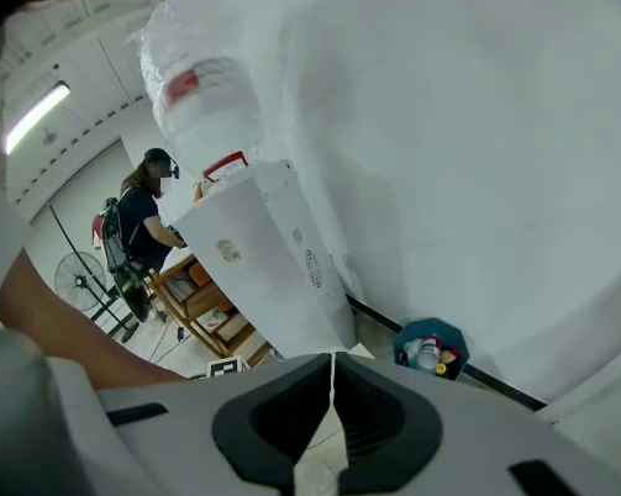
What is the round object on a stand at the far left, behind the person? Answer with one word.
Fan
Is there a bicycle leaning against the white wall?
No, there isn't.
What's the depth of the blue bucket at x=433, y=349 in this frame? Give it in cm. Use a full sentence.
Along the camera's viewing axis, the blue bucket at x=433, y=349 is 43.1 cm out.
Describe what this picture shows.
A tilted view from a gripper shows a white room with a tall white box-like unit topped by something wrapped in clear plastic, a blue bin with items in it by the wall, and a person in a cap and backpack standing by a wooden shelf near a fan.
